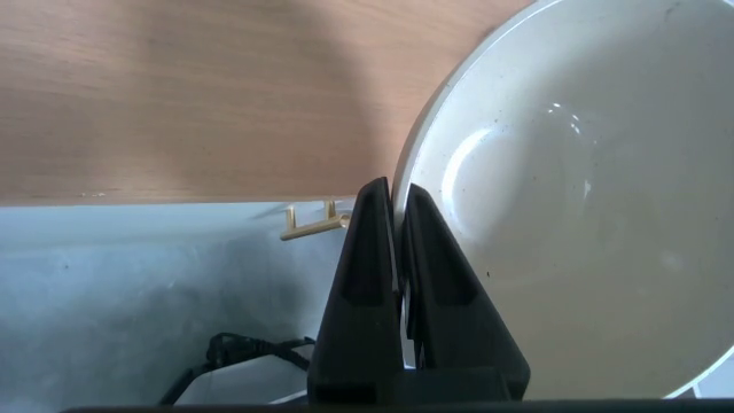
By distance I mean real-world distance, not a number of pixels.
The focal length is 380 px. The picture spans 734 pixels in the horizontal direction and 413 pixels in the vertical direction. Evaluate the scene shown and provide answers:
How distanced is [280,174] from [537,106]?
127mm

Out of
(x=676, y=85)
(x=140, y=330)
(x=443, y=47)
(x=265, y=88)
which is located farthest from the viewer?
(x=140, y=330)

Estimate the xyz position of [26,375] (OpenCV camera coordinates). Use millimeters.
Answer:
(-640, 315, 698)

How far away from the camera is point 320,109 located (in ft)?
0.72

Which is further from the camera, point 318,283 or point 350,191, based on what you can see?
point 318,283

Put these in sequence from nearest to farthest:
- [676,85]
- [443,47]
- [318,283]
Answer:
[676,85]
[443,47]
[318,283]

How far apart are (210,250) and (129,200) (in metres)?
0.79

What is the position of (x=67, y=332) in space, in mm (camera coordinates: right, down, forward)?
(-593, 244, 732)

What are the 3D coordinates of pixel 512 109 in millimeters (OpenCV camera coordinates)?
(59, -41, 152)

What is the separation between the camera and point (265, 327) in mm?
956

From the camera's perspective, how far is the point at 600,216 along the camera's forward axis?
166 millimetres

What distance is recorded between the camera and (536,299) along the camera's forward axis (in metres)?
0.16

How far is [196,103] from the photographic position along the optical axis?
18.0 centimetres

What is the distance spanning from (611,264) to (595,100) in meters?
0.07

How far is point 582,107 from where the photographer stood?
15.5 cm

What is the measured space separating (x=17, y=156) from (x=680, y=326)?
26.1 cm

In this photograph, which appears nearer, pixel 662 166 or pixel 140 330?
pixel 662 166

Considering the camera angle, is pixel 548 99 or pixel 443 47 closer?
pixel 548 99

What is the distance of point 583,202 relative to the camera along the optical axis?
168mm

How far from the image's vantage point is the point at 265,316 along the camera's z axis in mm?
958

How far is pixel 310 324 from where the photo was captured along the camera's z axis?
1.02 metres

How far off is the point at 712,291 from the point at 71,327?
3.139 feet

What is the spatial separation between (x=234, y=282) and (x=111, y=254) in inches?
10.53
